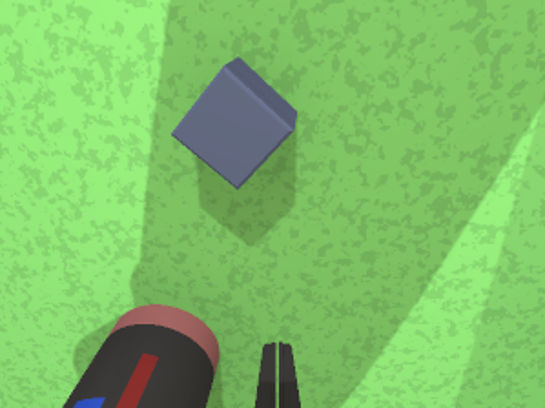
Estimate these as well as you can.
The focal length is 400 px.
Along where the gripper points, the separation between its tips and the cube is 57 mm.
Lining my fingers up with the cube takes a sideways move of 13 mm left.
